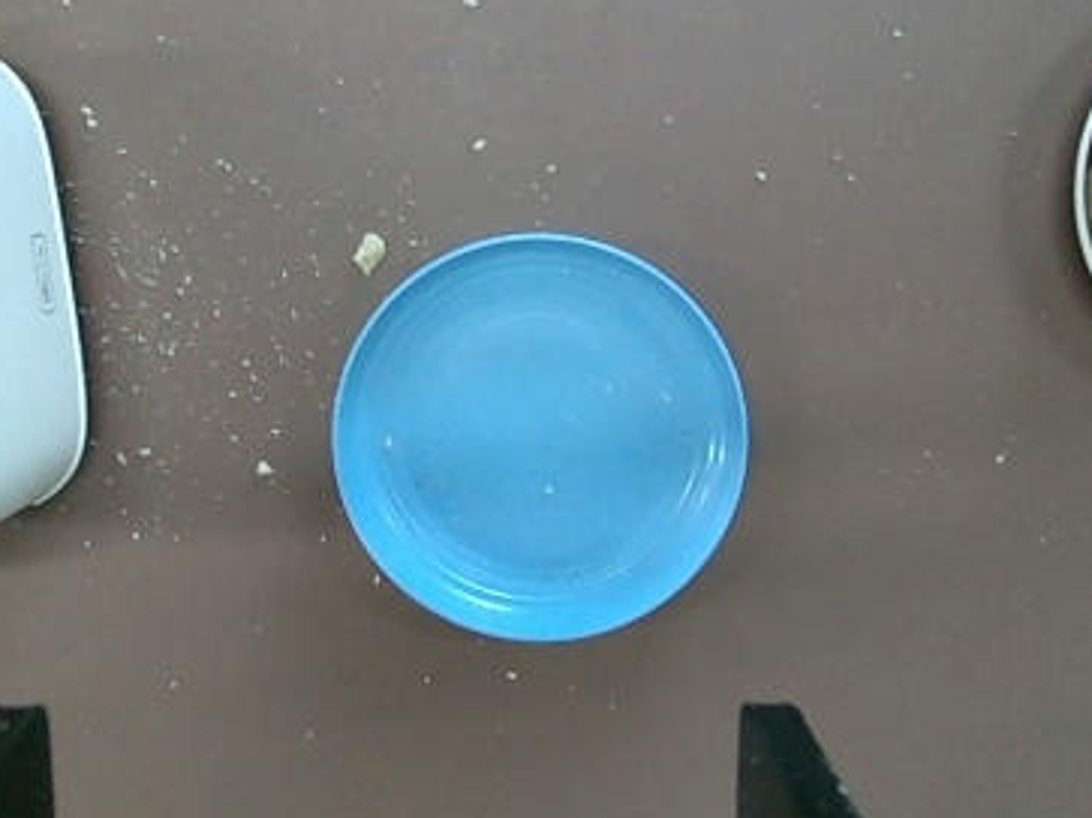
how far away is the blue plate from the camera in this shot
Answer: ~22.6 inches
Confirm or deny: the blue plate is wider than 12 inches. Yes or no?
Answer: no
